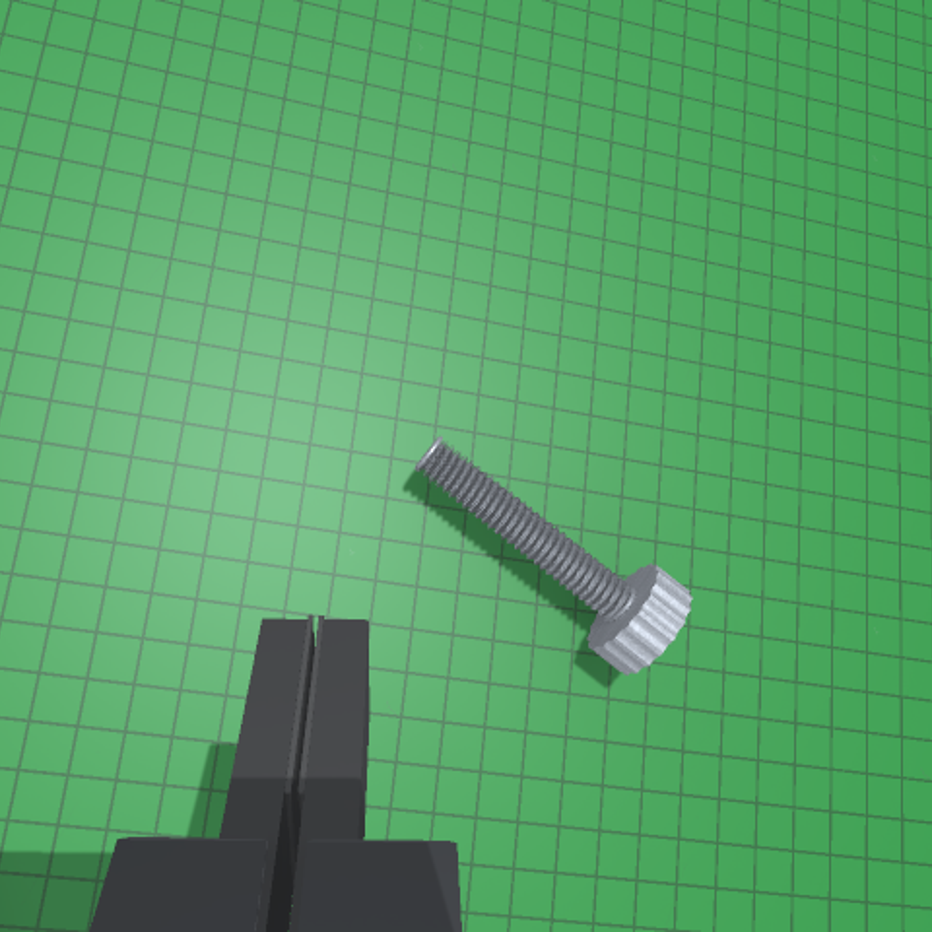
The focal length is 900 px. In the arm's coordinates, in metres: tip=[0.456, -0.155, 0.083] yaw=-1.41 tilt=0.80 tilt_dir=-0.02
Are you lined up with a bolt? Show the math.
Bolt: at (624, 606)
Where the gripper would land, going straight down: (275, 664)
Error right in the picture ≈ 0.090 m
Error up in the picture ≈ 0.017 m
Picture right, in the arm's axes = (cos(yaw), sin(yaw)) = (cos(-1.41), sin(-1.41)) = (0.160, -0.987)
Picture up, in the arm's axes = (-sin(yaw), cos(yaw)) = (0.987, 0.160)
Move = error right · picture right + error up · picture up = 0.090 · (0.160, -0.987) + 0.017 · (0.987, 0.160) = (0.031, -0.086) m
Target = tip + move = (0.456, -0.155) + (0.031, -0.086) = (0.487, -0.241) m
Distance to move = √(0.031² + (-0.086)²) = 0.091 m
Lined up (within 0.02 m)? 0.091 ≥ 0.02, so no
